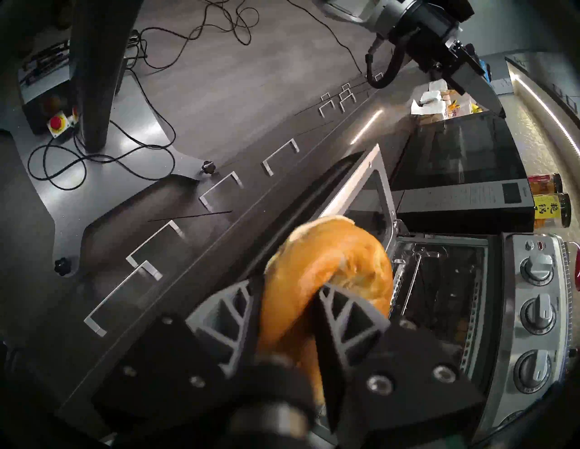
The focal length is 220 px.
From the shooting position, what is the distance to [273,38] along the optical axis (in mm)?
1438

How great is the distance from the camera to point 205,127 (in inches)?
43.18

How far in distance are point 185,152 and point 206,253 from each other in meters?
0.951

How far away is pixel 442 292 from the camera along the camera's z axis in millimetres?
337

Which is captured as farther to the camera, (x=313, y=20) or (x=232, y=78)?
(x=313, y=20)

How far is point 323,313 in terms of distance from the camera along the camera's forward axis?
0.087 metres

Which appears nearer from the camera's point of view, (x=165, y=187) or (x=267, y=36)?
(x=165, y=187)

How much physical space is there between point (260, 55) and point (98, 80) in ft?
4.365

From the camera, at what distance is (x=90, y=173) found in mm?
694

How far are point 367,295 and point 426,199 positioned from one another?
15.49 inches

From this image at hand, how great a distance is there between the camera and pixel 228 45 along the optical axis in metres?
1.195

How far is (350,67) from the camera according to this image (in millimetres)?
2156

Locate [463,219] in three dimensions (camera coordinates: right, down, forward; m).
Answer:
(0.315, 0.000, 0.355)

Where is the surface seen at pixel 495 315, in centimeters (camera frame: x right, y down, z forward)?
(25.7, 11.9, 21.8)

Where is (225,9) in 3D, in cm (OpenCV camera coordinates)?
(-39.0, -132.6, 116.0)

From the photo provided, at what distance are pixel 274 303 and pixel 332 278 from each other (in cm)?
3.4

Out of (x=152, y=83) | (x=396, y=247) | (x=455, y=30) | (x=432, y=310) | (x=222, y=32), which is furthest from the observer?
(x=222, y=32)

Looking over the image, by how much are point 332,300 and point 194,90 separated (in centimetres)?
129.0

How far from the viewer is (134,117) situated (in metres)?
0.803

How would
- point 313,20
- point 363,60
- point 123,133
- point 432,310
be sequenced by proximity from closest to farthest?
1. point 432,310
2. point 123,133
3. point 313,20
4. point 363,60

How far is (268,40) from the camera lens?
140.7 cm

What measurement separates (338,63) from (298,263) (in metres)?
2.485

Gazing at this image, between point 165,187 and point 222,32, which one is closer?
point 165,187
